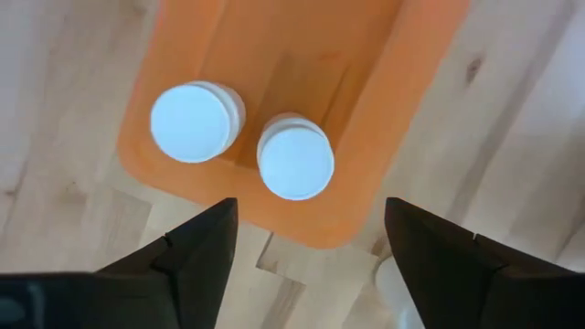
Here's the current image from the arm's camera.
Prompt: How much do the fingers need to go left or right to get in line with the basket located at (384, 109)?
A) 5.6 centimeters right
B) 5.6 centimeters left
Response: A

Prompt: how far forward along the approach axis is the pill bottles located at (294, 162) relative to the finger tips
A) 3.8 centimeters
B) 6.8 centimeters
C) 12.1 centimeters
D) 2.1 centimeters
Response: A

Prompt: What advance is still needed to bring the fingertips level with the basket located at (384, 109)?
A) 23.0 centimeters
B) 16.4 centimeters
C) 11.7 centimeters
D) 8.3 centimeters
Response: C

